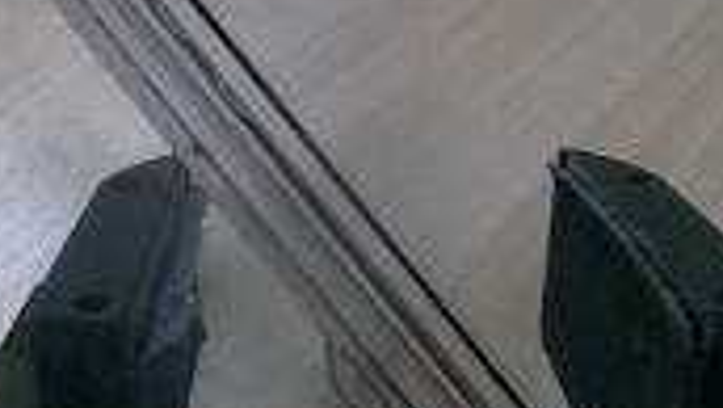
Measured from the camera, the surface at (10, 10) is 12.3 cm away.
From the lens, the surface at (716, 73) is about 16.2 cm away.
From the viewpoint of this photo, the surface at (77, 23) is 11.7 cm away.
